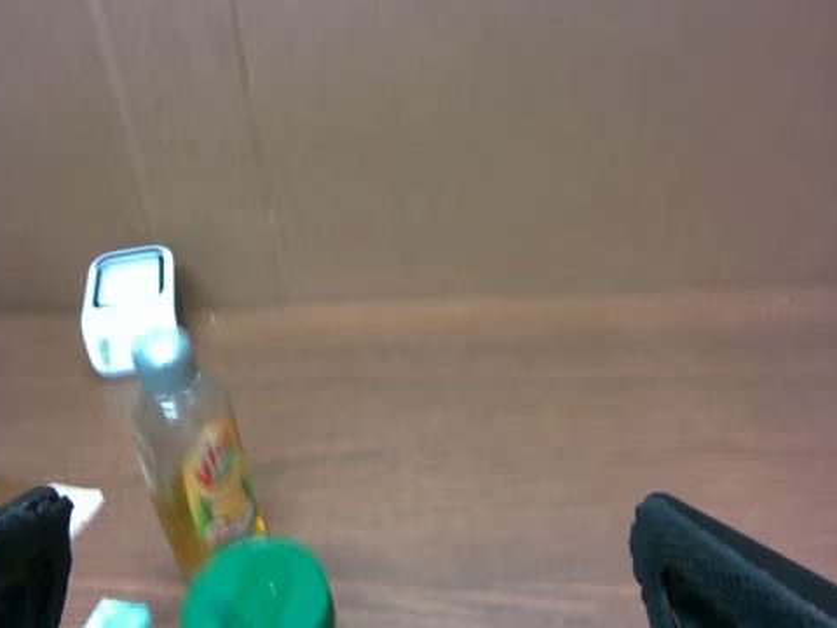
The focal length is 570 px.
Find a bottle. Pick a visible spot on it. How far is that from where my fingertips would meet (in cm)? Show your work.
Where the fingertips would meet: pixel (361, 519), depth: about 9.5 cm
Bottle: pixel (190, 454), depth: about 30.4 cm
Ahead = object depth - fingertip depth = 30.4 - 9.5 = 20.9 cm
Right of the fingertips: about -9.2 cm
Down from the fingertips: about 4.2 cm
Straight-line distance = sqrt(ahead^2 + right^2 + down^2) = sqrt(20.9^2 + (-9.2)^2 + 4.2^2) = 23.2 cm
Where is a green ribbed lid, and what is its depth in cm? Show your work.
Position in the image: (260, 587)
Edge pixels: (192, 582), (326, 582)
Size in pixels = 326 - 192 = 134 px
Physical size: about 6.2 cm
Depth = focal length * physical size / size in pixels = 570 * 6.2 / 134 = 26.4 cm
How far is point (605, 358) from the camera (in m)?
0.521
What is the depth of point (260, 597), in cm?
24.9
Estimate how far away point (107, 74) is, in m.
0.576
